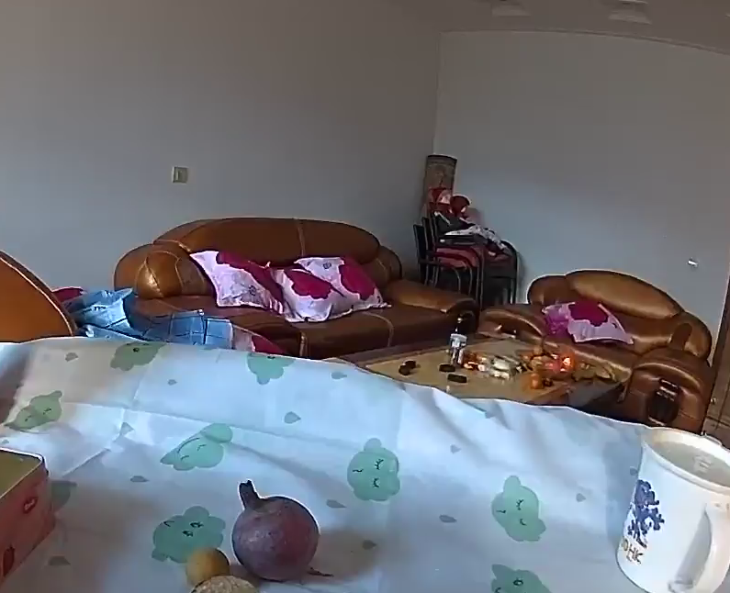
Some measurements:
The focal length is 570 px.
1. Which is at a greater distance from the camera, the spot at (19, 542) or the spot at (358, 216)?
The spot at (358, 216).
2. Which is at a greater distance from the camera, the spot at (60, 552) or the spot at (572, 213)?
The spot at (572, 213).
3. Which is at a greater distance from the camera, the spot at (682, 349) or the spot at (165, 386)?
The spot at (682, 349).
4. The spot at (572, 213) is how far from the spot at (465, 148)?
1.09 meters.
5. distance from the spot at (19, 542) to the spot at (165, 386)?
0.24 meters.
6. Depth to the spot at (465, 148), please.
4.79 meters.
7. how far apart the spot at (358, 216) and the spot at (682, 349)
2.48 meters.
